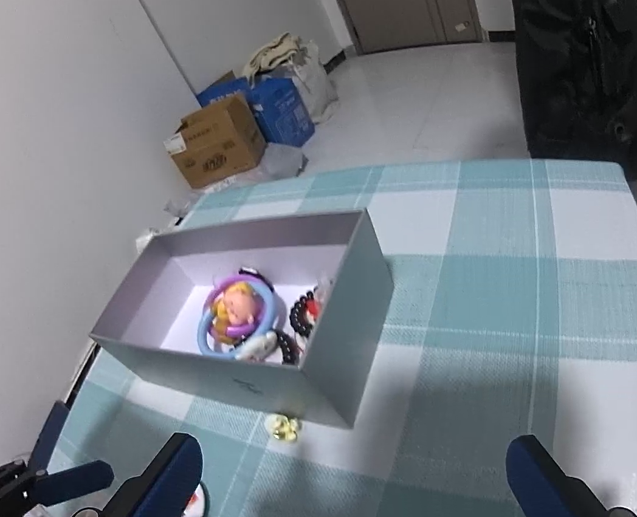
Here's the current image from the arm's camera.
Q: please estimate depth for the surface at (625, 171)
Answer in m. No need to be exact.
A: 0.32
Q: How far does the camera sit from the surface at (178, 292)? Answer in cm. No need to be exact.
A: 30
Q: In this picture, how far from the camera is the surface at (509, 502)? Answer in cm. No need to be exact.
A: 12
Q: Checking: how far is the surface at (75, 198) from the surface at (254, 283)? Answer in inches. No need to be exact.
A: 39
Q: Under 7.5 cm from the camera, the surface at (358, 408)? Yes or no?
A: No
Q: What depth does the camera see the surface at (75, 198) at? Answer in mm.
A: 937
